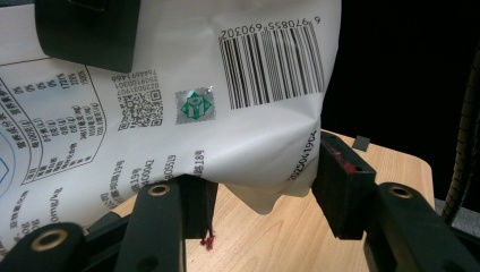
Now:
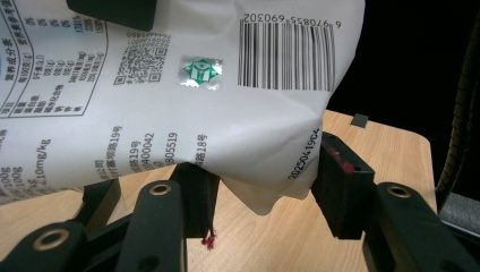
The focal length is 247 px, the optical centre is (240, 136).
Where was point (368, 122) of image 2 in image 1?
[369, 145]
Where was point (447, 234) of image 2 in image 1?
on the gripper
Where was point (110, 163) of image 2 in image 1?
moved
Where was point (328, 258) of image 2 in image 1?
out of view
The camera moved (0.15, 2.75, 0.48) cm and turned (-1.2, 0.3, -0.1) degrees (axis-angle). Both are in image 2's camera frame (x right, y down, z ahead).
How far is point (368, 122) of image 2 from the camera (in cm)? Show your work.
In image 1: (369, 145)
Lens distortion: small
Corrected for the turn = (369, 145) rotated by (1.2, -0.3, 0.1) degrees = (367, 140)
Disparity in y = 140 - 122 = 18 px
Pixels from centre = 140 - 136 = 4 px
Depth = (focal length · move down - pixels from centre · move ahead) / disparity = (247 · 2.75 - 4 · 0.48) / 18 = (679.25 - 1.92) / 18 = 677.33 / 18 = 37.6 cm
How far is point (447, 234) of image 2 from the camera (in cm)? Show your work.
In image 1: it moves with the camera, so can't triangulate
Depth by eye ≈ 4.9 cm
